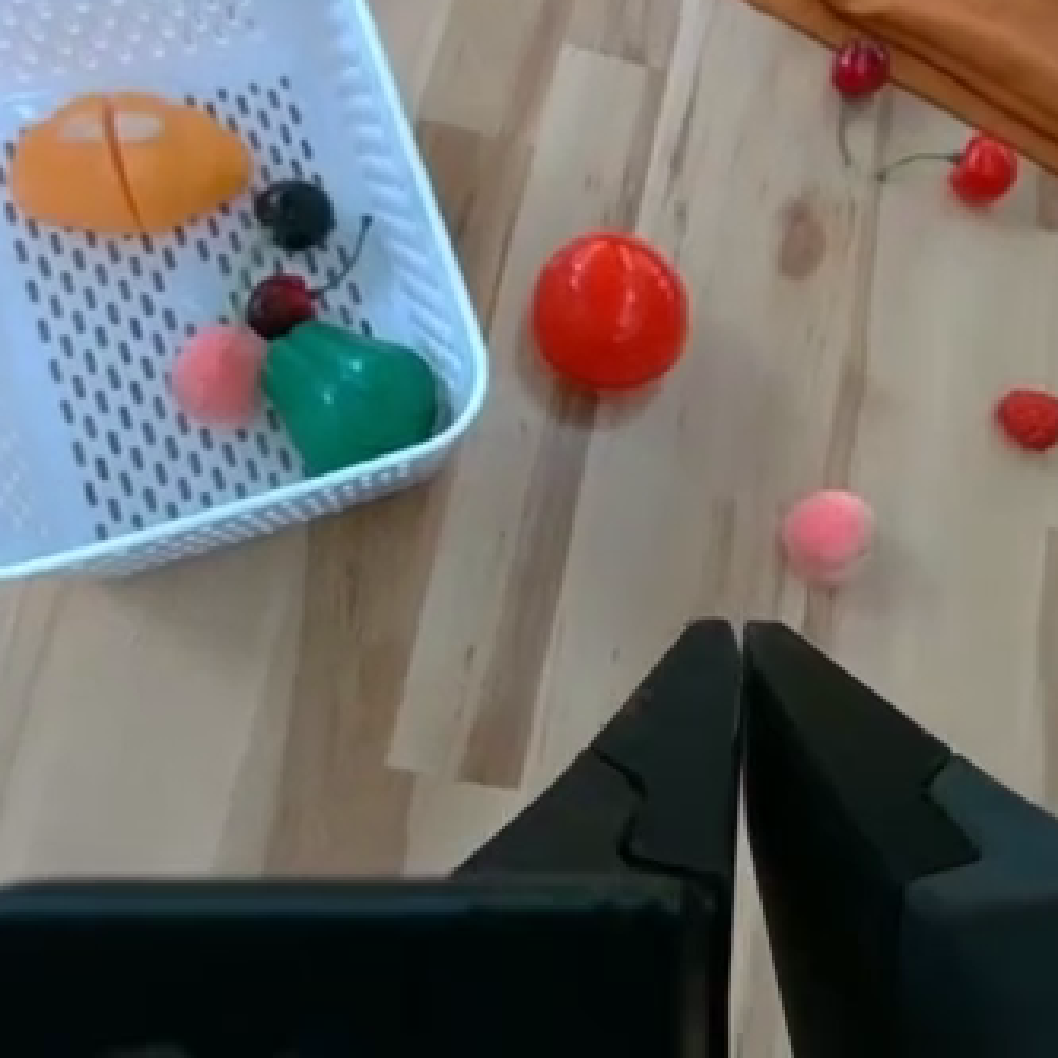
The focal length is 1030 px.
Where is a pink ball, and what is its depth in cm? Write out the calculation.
Location: (214, 366)
Endpoints: (212, 427), (222, 326)
Span in pixels = √((222 - 212)² + (427 - 326)²) = 101 px
Actual span ≈ 3.3 cm
Depth = focal length × actual span / span in pixels = 1030 × 3.3 / 101 = 33.7 cm
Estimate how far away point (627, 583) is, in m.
0.364
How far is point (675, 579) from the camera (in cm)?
36.8
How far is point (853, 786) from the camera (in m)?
0.070
